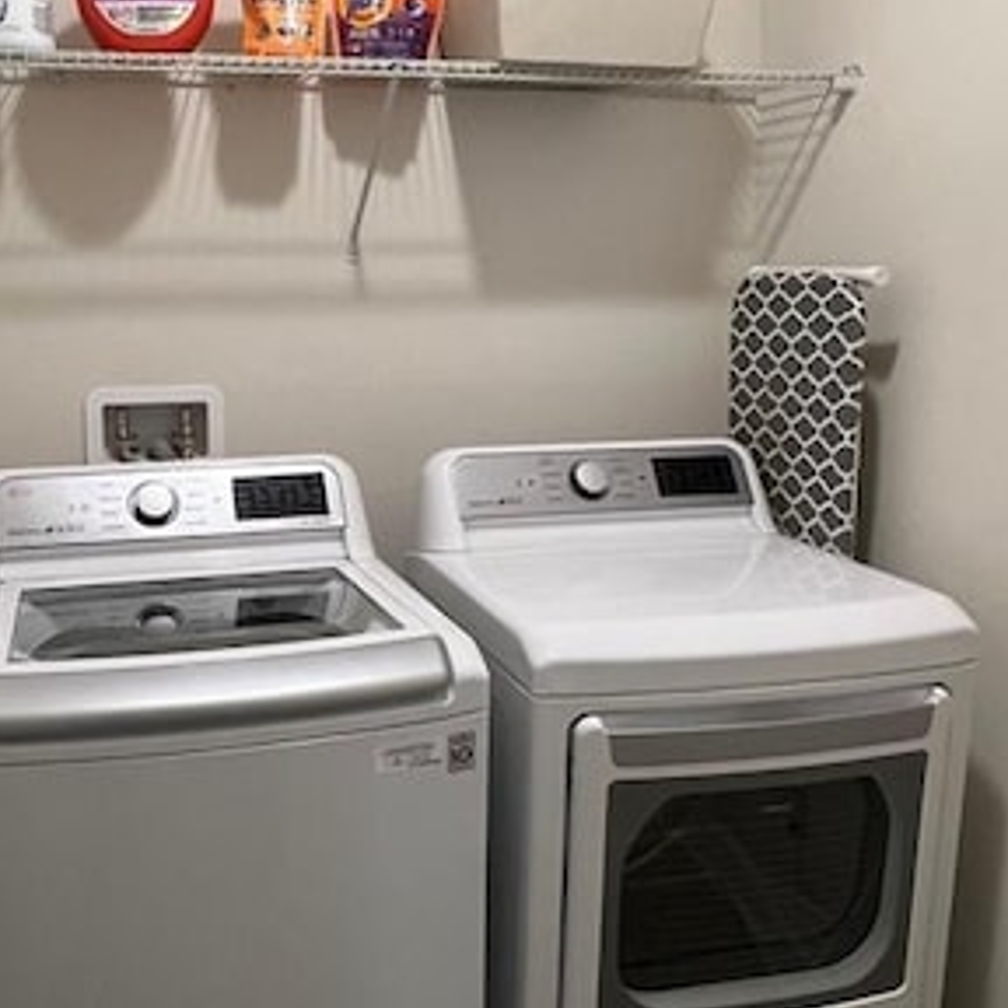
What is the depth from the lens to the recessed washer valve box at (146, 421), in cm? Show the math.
Opposite edges: (85, 427), (222, 422)
True size parallel to the image plane ≈ 23.7 cm
Size in pixels = √((222 − 85)² + (427 − 422)²) = 137 px
Focal length ≈ 1200 px
Distance from the camera = focal length × true size / size in pixels = 1200 × 23.7 / 137 = 207.6 cm
